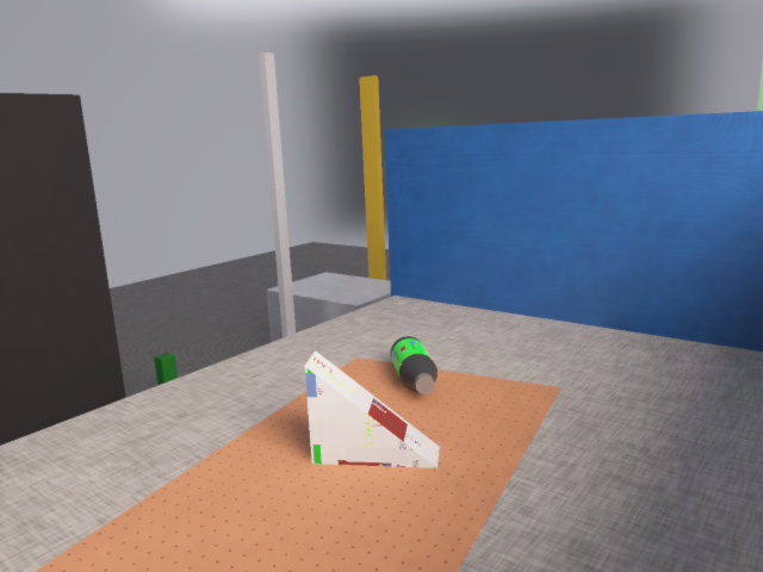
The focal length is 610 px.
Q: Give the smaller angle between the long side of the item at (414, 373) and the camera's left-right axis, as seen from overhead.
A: 82 degrees.
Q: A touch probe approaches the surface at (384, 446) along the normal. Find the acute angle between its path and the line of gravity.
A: 90 degrees.
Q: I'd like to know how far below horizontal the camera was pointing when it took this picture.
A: 14 degrees.
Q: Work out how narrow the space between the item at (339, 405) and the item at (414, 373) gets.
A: 131mm.
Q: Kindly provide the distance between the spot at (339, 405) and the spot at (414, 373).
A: 226mm.
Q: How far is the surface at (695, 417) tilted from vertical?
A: 90 degrees.
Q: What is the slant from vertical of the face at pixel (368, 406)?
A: 50 degrees.
